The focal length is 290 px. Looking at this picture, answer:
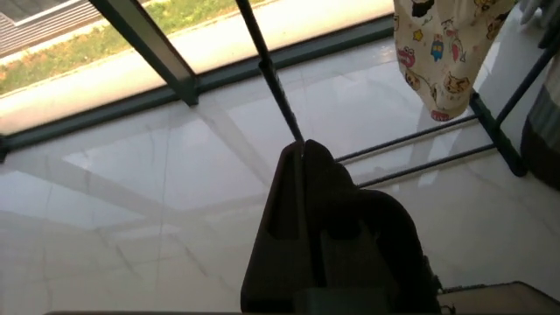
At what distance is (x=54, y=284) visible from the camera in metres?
1.171

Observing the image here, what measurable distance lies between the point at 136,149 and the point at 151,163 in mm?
120

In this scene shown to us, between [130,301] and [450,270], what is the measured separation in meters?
1.164

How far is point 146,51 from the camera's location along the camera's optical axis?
106.8 cm

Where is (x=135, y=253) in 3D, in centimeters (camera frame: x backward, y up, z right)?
(-114.9, -38.4, -58.3)

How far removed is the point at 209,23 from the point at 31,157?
3.758 ft

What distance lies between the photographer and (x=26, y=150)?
4.823ft

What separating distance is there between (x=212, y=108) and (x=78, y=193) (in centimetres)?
73.1

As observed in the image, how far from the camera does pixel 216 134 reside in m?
1.289

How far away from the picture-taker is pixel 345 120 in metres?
1.206

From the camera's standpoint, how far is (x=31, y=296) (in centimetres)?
117.3

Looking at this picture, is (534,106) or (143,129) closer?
(534,106)

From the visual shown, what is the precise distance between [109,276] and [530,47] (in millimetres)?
1946

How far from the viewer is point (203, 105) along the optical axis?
1.356 m

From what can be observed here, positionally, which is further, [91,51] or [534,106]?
[91,51]

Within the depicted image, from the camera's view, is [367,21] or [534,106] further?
[367,21]

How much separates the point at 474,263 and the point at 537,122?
19.21 inches

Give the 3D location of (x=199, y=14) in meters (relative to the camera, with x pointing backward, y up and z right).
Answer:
(-1.169, 0.594, -0.330)

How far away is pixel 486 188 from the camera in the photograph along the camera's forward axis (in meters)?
1.019

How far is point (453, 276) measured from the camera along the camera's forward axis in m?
0.946

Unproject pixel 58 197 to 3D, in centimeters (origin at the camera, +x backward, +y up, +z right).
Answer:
(-132.2, -18.1, -103.4)
